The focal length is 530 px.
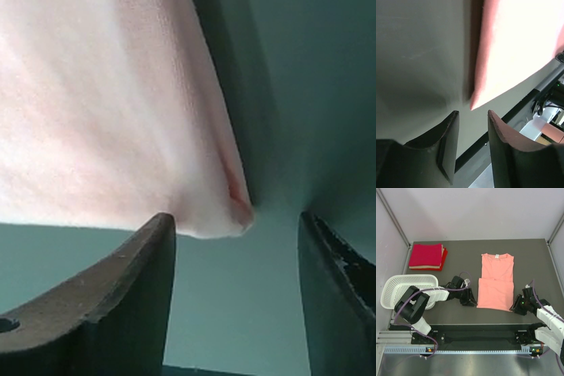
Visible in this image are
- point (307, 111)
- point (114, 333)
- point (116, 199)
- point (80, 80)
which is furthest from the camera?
point (116, 199)

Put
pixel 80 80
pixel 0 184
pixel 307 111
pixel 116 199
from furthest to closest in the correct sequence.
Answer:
1. pixel 0 184
2. pixel 116 199
3. pixel 80 80
4. pixel 307 111

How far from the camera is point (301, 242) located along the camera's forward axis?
0.136 metres

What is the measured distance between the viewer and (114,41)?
0.139 meters

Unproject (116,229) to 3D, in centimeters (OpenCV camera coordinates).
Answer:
(-2.4, 1.4, 18.8)

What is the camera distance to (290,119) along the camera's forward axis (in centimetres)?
13.5

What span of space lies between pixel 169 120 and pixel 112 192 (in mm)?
42

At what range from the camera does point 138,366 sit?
0.097m

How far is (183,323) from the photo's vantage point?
216mm

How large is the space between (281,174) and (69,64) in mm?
68

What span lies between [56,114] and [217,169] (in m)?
0.056

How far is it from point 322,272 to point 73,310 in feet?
0.151

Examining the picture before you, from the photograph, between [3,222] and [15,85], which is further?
[3,222]

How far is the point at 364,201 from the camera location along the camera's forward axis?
0.140m

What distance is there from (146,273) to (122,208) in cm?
7.6

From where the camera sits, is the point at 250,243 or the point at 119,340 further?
the point at 250,243

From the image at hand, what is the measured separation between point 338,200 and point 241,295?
61mm

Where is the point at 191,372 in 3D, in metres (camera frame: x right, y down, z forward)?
(0.002, 0.080, 0.238)

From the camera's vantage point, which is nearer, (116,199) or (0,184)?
(116,199)

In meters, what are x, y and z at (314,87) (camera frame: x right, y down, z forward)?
(0.031, -0.025, 0.126)

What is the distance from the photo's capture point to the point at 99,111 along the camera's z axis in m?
0.159

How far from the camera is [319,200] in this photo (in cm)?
14.7

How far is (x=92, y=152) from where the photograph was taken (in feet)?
0.561
